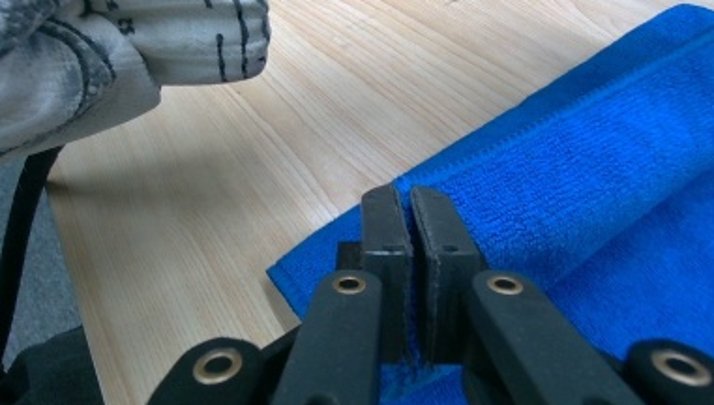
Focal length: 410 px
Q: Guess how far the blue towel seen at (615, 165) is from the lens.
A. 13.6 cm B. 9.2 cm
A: A
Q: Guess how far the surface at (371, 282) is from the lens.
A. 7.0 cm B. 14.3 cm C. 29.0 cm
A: A
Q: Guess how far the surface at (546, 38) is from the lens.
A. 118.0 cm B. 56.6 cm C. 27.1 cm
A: C
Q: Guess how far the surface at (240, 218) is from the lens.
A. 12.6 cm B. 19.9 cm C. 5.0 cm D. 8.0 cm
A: B
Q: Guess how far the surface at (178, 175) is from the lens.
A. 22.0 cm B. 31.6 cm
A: A
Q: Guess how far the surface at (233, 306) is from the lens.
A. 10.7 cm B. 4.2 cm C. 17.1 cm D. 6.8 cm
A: C
